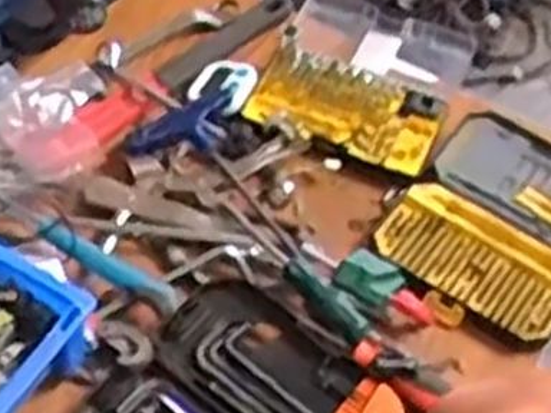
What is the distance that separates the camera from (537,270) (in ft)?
3.569

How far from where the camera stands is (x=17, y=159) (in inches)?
42.29

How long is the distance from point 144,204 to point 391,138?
10.53 inches

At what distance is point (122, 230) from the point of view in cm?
105.7

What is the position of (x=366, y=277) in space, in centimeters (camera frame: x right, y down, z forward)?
(8.2, 6.4, 102.6)

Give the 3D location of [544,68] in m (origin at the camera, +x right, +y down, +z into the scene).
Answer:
(0.614, -0.316, 2.588)

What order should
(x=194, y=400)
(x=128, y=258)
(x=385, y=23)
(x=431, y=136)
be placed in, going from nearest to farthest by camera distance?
(x=194, y=400) → (x=128, y=258) → (x=431, y=136) → (x=385, y=23)

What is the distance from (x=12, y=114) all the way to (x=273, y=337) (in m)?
0.329

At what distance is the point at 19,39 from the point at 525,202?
53.1cm

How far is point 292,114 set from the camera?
1.154 meters

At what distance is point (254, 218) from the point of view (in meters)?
1.069

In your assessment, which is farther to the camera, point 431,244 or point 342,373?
point 431,244

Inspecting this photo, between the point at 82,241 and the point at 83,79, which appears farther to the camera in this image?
the point at 83,79

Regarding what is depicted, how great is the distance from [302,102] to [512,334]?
327 millimetres

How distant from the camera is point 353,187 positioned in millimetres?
1134

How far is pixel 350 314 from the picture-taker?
1.010 m

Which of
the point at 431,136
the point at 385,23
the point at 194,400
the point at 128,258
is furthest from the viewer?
the point at 385,23

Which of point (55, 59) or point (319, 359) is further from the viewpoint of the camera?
point (55, 59)

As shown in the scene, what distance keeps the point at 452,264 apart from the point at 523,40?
1.640 metres

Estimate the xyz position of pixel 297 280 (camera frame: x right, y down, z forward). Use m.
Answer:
(0.020, 0.067, 1.031)

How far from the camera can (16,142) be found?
108.4 cm

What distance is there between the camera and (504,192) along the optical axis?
3.628 ft

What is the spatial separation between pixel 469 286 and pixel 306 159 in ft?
0.698
